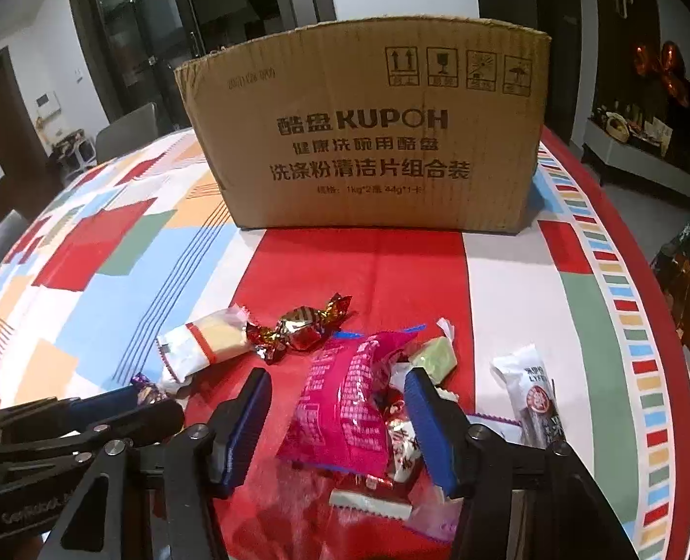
Is it the case that pixel <94, 190> lies farther from the camera than pixel <232, 430>? Answer yes or no. Answer: yes
closer to camera: pixel <266, 169> or pixel <337, 70>? Answer: pixel <337, 70>
What's the z-distance of pixel <430, 214> from the camera? Answer: about 20.5 cm
How far from the camera would you say pixel <390, 184> is? Answer: about 19.2 cm
What's the depth of pixel <498, 232> in this frame? Answer: about 20.8 cm
What is the true 3D distance from pixel <337, 70> to pixel <94, 190>? Answer: about 71.3 cm
